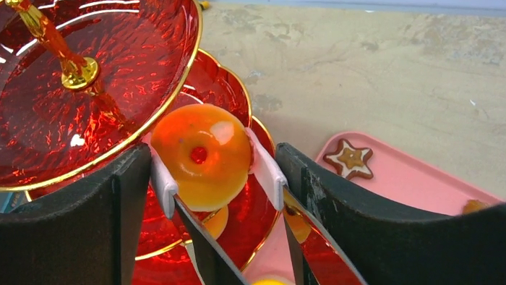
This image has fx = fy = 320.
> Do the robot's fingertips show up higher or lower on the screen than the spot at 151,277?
higher
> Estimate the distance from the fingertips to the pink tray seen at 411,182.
27.6 cm
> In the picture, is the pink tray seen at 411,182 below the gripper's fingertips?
yes
